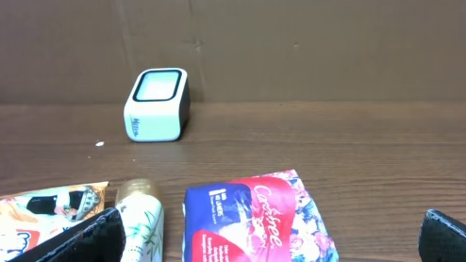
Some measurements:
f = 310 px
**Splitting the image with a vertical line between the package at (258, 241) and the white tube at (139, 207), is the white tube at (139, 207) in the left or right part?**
left

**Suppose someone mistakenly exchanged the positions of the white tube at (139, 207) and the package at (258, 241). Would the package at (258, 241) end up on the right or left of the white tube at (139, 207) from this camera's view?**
left

